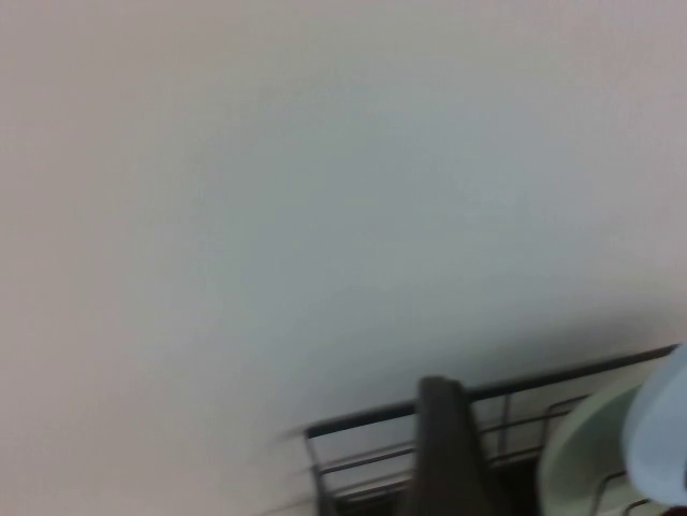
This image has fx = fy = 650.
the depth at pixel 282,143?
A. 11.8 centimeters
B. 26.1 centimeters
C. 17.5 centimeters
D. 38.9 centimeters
B. 26.1 centimeters
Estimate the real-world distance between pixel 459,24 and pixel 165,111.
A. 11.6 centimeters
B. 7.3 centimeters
A. 11.6 centimeters
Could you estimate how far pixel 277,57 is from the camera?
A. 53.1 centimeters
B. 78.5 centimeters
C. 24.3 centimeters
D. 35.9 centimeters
C. 24.3 centimeters
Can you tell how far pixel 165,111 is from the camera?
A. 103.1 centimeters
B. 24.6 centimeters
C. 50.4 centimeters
B. 24.6 centimeters
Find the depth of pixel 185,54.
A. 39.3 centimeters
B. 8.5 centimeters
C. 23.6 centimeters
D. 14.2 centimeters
C. 23.6 centimeters
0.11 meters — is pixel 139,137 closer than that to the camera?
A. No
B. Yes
A. No
